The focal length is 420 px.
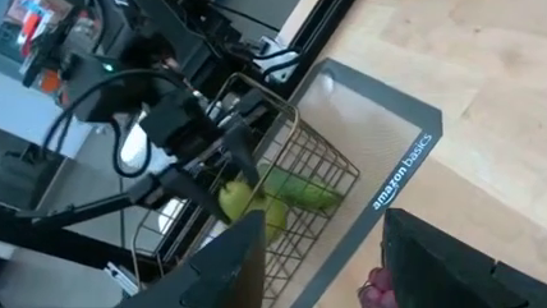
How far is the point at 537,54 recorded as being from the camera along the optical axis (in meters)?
0.347

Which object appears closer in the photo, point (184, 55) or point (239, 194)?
point (239, 194)

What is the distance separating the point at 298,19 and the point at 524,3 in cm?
42.7

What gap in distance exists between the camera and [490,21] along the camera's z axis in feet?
1.328

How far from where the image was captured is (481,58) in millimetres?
393

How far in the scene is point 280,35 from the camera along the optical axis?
789mm

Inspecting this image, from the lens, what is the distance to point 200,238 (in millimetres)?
695

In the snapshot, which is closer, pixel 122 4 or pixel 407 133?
pixel 407 133

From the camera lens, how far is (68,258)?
0.642m

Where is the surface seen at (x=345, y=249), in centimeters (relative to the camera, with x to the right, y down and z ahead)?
(7.6, 10.0, 42.7)

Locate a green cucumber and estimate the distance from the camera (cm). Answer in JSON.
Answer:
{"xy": [302, 189], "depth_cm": 47.2}

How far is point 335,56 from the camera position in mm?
605

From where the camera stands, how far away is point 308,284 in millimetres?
450

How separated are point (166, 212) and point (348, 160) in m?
0.436

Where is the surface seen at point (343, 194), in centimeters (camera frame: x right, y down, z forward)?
(7.9, 4.6, 46.7)

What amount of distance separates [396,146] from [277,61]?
0.977ft

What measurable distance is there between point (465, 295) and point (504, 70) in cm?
36.5

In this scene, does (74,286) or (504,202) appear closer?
(504,202)
